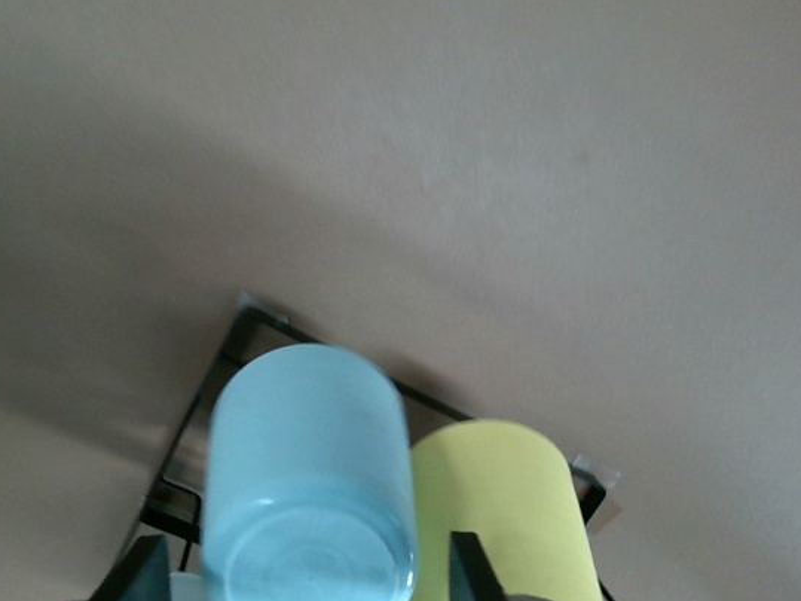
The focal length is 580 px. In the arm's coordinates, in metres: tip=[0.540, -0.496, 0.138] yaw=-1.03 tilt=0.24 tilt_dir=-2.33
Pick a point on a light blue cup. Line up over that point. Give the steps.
Light blue cup: pixel (309, 540)
Where the gripper would land: (310, 553)
Offset right in the picture ≈ 0.001 m
Offset up in the picture ≈ 0.008 m
Picture right, in the arm's axes = (cos(yaw), sin(yaw)) = (cos(-1.03), sin(-1.03)) = (0.515, -0.857)
Picture up, in the arm's axes = (-sin(yaw), cos(yaw)) = (0.857, 0.515)
Move = offset right × picture right + offset up × picture up = 0.001 × (0.515, -0.857) + 0.008 × (0.857, 0.515) = (0.007, 0.003) m
Target = tip + move = (0.540, -0.496) + (0.007, 0.003) = (0.547, -0.493) m
Distance to move = √(0.007² + 0.003²) = 0.008 m
Already lined up (within 0.02 m)? 0.008 < 0.02, so yes
